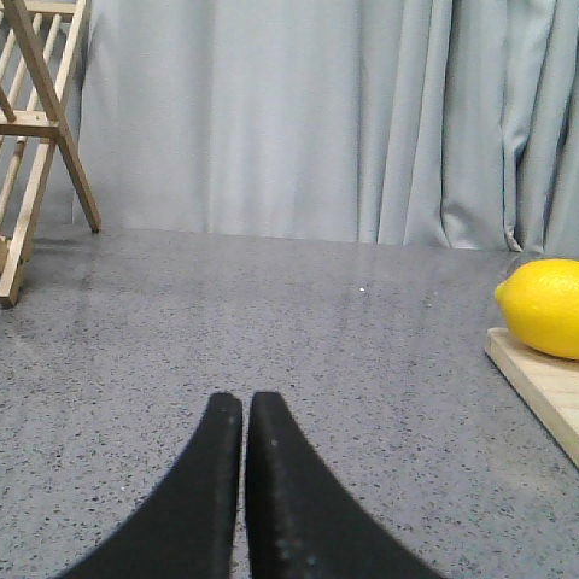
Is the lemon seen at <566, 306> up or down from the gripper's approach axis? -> The gripper should go down.
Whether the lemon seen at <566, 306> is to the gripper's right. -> yes
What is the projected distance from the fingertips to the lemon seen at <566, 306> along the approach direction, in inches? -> 9.3 in from the fingertips.
